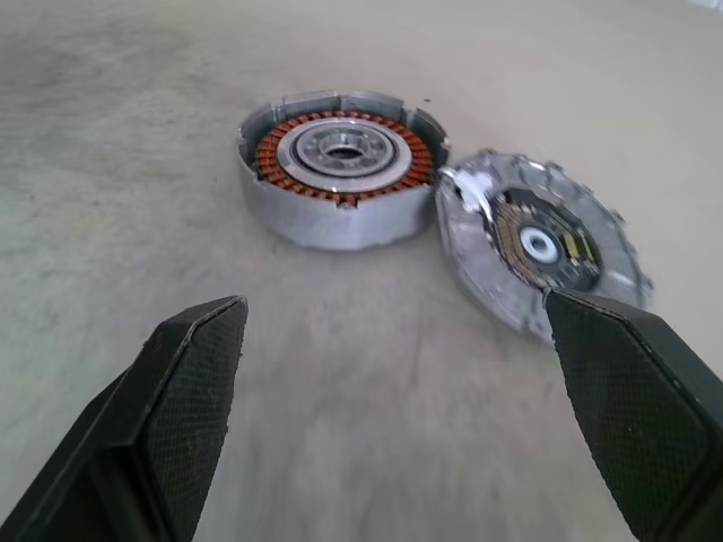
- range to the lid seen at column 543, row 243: 16 centimeters
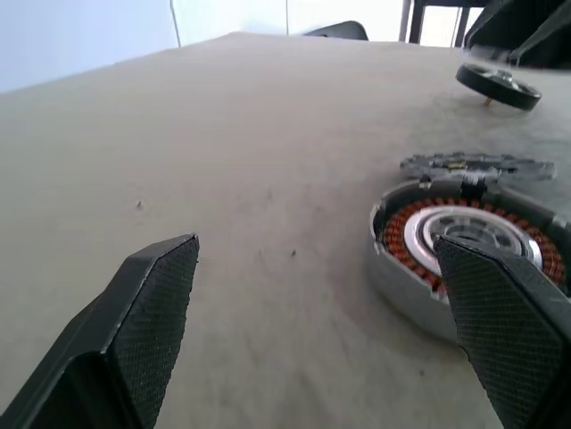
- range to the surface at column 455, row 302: 9 centimeters
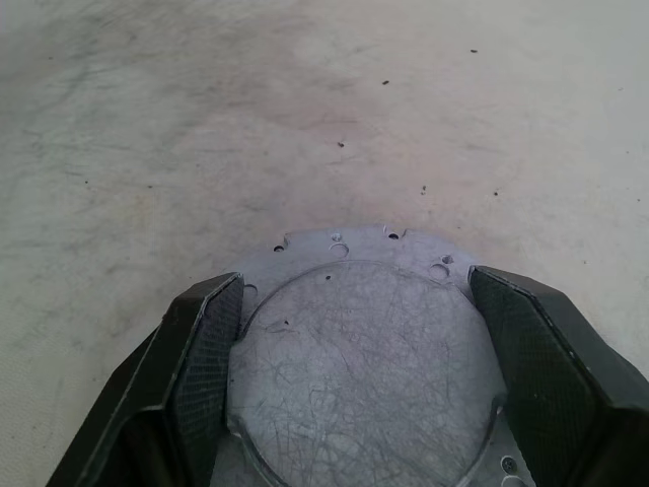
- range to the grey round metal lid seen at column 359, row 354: 9 centimeters
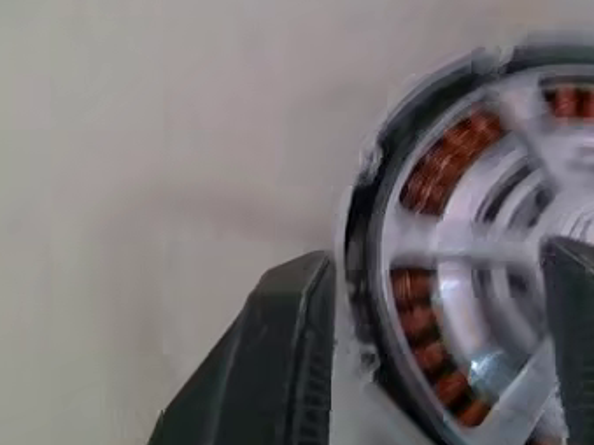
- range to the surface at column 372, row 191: 13 centimeters
